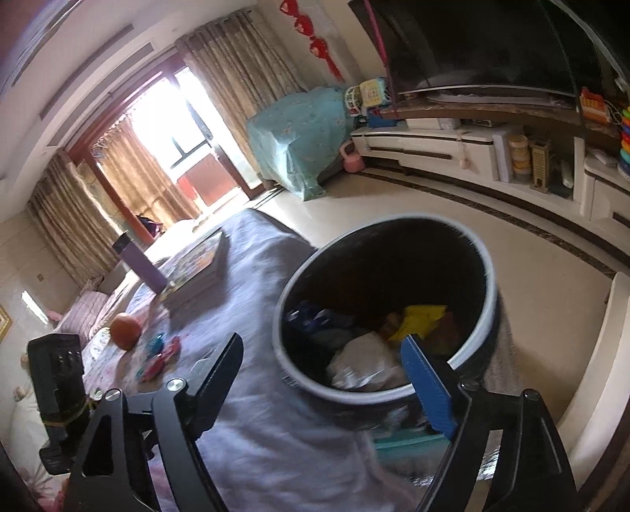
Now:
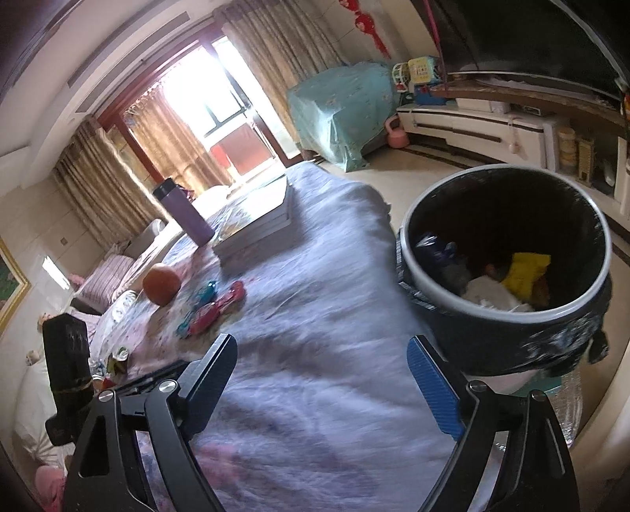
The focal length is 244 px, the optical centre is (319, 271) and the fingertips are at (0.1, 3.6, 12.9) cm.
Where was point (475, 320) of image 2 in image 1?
[319, 399]
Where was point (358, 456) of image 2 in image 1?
[235, 479]
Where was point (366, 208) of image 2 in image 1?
[274, 269]
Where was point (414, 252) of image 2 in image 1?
[282, 326]
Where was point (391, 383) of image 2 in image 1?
[259, 430]
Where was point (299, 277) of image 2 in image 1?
[212, 338]
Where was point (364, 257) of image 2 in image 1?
[255, 323]
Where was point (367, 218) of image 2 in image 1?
[271, 280]
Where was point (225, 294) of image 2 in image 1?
[167, 347]
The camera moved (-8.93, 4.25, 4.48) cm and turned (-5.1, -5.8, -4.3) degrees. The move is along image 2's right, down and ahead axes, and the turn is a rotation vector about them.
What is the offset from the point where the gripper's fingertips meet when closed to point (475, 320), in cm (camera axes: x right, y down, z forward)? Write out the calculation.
Same point in image 1: (319, 399)
Lens distortion: too large to triangulate
Depth: about 12.2 cm
Right of the camera: about 9.3 cm
Down from the camera: about 2.9 cm
Offset = (right, down, depth) - fingertips = (9.3, 2.9, 12.2) - (0.1, 3.6, 12.9) = (9.2, -0.7, -0.7) cm
Between the fingers? no
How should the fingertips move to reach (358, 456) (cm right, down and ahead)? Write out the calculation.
Same point in image 1: (235, 479)
Lens distortion: too large to triangulate
Depth: about 11.5 cm
Right of the camera: about 2.3 cm
Down from the camera: about 11.2 cm
Offset = (right, down, depth) - fingertips = (2.3, 11.2, 11.5) - (0.1, 3.6, 12.9) = (2.2, 7.6, -1.4) cm
Between the fingers? no
